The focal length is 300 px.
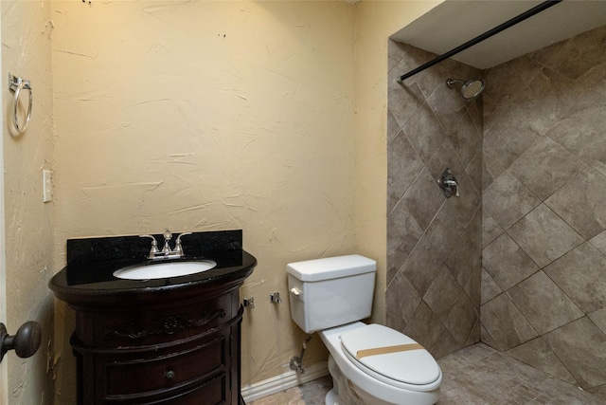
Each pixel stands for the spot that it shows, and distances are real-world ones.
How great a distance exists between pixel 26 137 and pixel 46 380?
94 cm

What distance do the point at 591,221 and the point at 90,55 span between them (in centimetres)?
260

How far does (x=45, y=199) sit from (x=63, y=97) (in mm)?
441

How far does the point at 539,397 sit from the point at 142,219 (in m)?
2.24

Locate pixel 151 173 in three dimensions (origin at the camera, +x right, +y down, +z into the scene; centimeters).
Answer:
(-71, -14, 138)

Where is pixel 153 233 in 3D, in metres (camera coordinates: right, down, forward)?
(-0.70, 0.15, 1.38)

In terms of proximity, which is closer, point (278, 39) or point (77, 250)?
point (77, 250)

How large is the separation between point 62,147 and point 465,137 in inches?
87.3

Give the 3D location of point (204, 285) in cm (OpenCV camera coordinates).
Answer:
(-34, 28, 100)

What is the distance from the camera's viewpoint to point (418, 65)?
1727mm

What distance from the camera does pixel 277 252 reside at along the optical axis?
1661 mm

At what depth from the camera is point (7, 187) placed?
0.80 meters

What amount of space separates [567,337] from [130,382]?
7.30 ft

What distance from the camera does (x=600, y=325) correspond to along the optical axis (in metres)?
1.58

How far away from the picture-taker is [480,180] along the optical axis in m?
2.08

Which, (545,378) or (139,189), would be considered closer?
(139,189)

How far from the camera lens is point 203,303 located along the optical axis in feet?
3.46

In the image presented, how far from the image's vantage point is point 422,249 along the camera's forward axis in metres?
1.78

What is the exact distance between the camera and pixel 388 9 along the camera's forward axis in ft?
5.24

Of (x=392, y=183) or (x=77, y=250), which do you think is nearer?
(x=77, y=250)

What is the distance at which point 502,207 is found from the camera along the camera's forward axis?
1985 mm
